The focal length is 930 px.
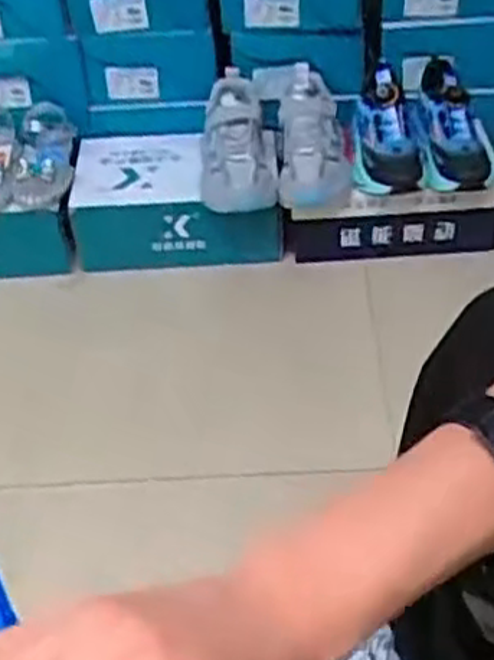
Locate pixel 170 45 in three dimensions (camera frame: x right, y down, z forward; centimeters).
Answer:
(-12.0, -44.9, 154.9)

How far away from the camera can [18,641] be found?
0.967 ft

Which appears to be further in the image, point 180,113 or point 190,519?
point 180,113

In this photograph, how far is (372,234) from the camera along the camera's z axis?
147.0 cm

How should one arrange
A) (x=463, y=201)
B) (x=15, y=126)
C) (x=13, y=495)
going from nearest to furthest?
(x=13, y=495) → (x=463, y=201) → (x=15, y=126)

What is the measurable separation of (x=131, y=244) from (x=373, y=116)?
431 mm

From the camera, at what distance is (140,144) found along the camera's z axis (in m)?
1.60

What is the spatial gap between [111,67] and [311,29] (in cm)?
34.7

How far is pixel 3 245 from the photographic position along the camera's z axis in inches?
60.77

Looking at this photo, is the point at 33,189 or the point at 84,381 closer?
the point at 33,189

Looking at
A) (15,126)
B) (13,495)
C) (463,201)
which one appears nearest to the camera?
(13,495)

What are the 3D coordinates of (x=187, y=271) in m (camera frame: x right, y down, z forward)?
(-0.096, -0.093, 1.558)

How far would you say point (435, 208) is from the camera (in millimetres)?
1411

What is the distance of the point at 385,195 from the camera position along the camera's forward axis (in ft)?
4.60

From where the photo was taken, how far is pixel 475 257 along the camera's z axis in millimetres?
1503

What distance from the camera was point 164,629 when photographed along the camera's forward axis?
0.948 ft

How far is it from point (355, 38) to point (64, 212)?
524 millimetres

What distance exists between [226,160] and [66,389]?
0.48 meters

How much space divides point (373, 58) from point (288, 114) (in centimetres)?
22.2

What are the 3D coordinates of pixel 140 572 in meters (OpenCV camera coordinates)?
(-0.142, 0.323, 1.213)

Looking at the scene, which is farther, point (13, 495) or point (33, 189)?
point (33, 189)

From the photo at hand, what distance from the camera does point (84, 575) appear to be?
1190 mm

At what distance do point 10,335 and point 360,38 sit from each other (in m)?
0.73
